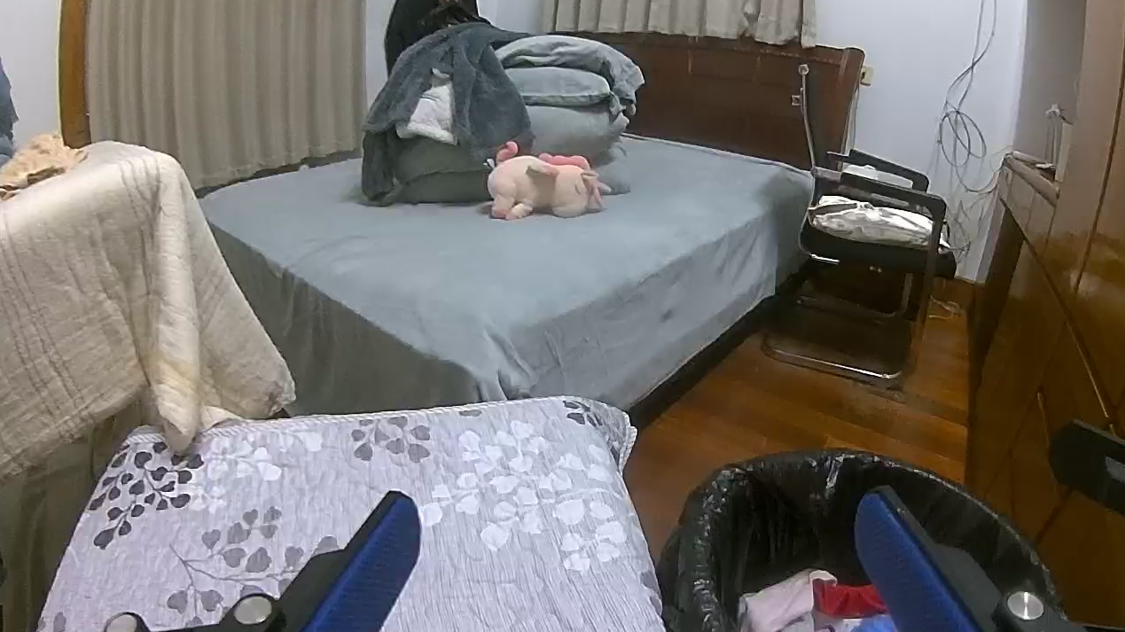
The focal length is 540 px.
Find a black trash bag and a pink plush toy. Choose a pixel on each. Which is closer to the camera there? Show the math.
Black trash bag: at (768, 518), depth ≈ 46.6 cm
Pink plush toy: at (566, 187), depth ≈ 131.1 cm
Comparison: 46.6 < 131.1
Closer to the camera: black trash bag
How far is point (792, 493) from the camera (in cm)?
46.1
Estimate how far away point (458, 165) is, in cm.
140.6
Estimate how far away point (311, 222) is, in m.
1.243
